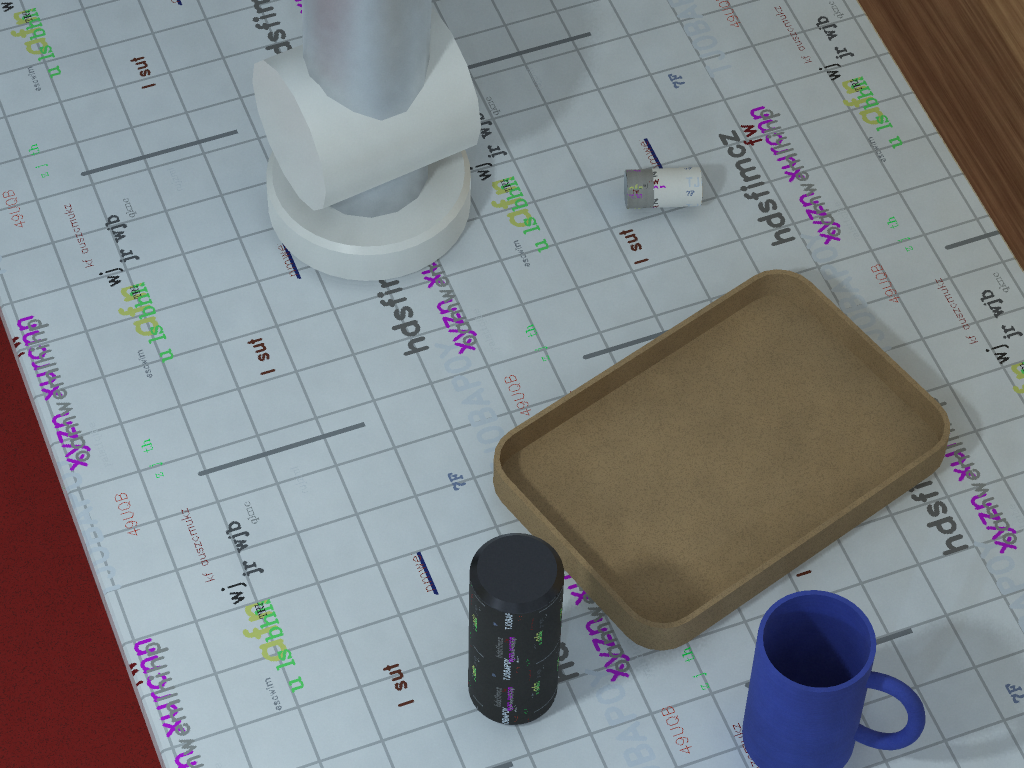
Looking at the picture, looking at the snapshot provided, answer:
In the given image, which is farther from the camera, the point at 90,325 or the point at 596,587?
the point at 90,325

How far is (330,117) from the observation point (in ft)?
6.046

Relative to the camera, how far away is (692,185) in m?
1.970

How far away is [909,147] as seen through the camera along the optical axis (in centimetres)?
202.4

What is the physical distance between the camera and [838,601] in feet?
5.533

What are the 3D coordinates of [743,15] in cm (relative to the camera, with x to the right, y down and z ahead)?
(16.3, -25.9, 209.2)

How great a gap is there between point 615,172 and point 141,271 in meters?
0.325

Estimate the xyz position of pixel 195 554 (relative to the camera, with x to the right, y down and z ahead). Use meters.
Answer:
(-0.194, 0.104, 1.822)

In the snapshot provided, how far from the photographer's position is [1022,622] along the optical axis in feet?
5.919

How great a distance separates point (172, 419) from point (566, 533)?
0.262 m

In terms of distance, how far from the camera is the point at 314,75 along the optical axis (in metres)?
1.844

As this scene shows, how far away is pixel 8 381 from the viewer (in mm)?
2678

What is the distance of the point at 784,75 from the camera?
2060 mm

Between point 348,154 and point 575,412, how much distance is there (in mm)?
217

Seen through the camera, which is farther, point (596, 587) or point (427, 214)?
point (427, 214)

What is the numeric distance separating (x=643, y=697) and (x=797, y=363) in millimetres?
267

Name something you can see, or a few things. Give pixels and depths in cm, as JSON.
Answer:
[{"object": "mug", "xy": [819, 658], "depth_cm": 174.1}, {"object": "can", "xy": [514, 627], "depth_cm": 166.2}]

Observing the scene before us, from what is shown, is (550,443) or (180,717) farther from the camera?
(550,443)
